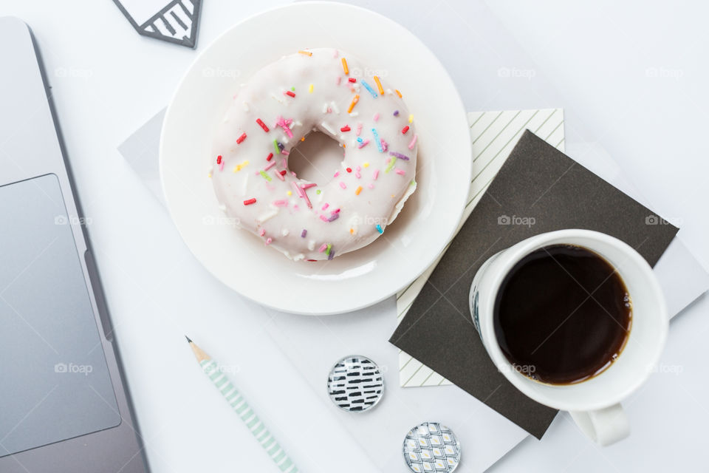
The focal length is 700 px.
Grasp planning: width of the round patterned magnet seen at (355, 383) (cm)? Leave out the unit.
2.7
what depth is the round patterned magnet seen at (355, 383) at
In cm, please. Leave out the unit.
33.7
What's the 3D distance the white coffee cup seen at (622, 371) to the striped notepad seen at (485, 168) (cm)? Leave out the unit.
11.2
Roughly how long would you say the striped notepad seen at (485, 168) is (cm)? Leave out the unit.
14.2
Tell me if the black coffee seen at (562, 314) would slide into a 10 cm opening without touching the sides. Yes or no?
yes
The dark gray paper card seen at (495, 230) — how wide is it in reality (cm)? Leave out the unit.
9.2
I'm curious how wide the white coffee cup seen at (622, 371) is. In cm, please. Leave out the unit.
8.5
